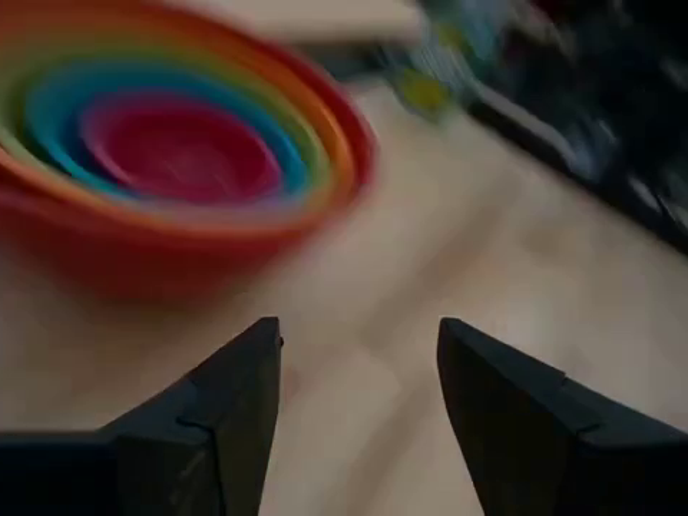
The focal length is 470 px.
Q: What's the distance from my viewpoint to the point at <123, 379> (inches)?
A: around 9.5 in
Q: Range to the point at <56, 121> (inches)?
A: around 9.9 in
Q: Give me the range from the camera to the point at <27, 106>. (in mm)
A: around 243 mm
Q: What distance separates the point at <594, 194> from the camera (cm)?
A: around 75.3 cm
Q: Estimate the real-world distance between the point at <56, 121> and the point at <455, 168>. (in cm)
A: around 48.0 cm
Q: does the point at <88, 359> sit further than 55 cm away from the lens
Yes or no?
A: no
